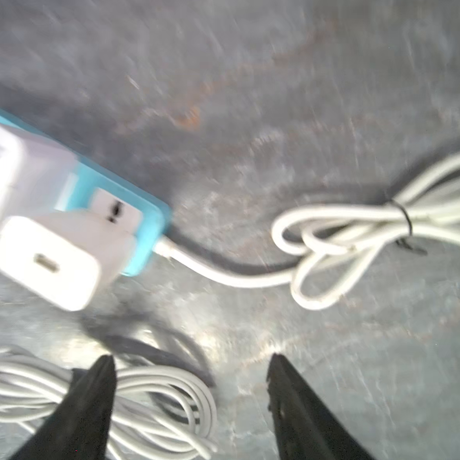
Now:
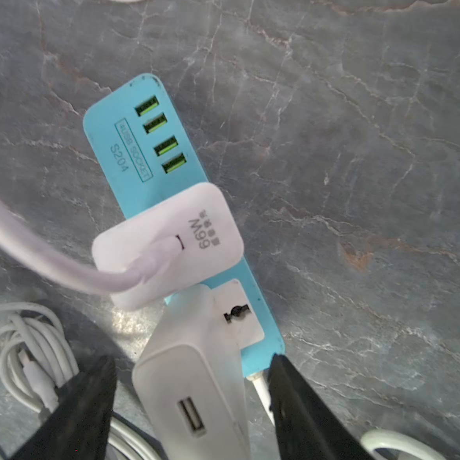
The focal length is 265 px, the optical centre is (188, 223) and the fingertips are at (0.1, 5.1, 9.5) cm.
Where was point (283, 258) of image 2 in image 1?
[144, 158]
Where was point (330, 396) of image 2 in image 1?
[241, 229]
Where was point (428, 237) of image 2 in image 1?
[224, 66]
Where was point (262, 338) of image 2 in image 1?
[142, 215]
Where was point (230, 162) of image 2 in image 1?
[67, 121]
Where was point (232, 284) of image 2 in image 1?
[98, 193]
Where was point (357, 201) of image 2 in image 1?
[162, 80]
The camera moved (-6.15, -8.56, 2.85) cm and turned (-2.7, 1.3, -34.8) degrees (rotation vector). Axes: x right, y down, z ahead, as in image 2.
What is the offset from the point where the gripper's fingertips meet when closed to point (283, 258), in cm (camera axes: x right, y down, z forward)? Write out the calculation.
In image 1: (144, 158)
Lens distortion: small
With the camera's turn undone = (144, 158) rotated by (2.7, -1.3, 34.8) degrees = (187, 130)
Shift in y = 130 - 258 = -128 px
Pixels from centre = 130 - 223 = -93 px
Depth = (focal length * move down - pixels from centre * move ahead) / shift = (265 * (-8.56) - (-93) * 2.85) / (-128) = (-2268.4 - (-265.05)) / (-128) = -2003.35 / (-128) = 15.7 cm
Right of the camera ~ 5.6 cm
Down from the camera ~ 1.9 cm
Offset = (right, down, depth) - fingertips = (5.6, 1.9, 15.7) - (0.1, 5.1, 9.5) = (5.5, -3.2, 6.2) cm
Is that point where the fingertips would close? no
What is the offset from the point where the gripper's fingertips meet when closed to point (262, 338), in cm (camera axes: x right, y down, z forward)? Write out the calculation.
In image 1: (142, 215)
Lens distortion: small
With the camera's turn undone = (142, 215) rotated by (2.7, -1.3, 34.8) degrees = (153, 176)
Shift in y = 176 - 338 = -162 px
Pixels from centre = 176 - 223 = -47 px
Depth = (focal length * move down - pixels from centre * move ahead) / shift = (265 * (-8.56) - (-47) * 2.85) / (-162) = (-2268.4 - (-133.95)) / (-162) = -2134.45 / (-162) = 13.2 cm
Right of the camera ~ 3.7 cm
Down from the camera ~ 5.4 cm
Offset = (right, down, depth) - fingertips = (3.7, 5.4, 13.2) - (0.1, 5.1, 9.5) = (3.6, 0.3, 3.7) cm
Is that point where the fingertips would close? no
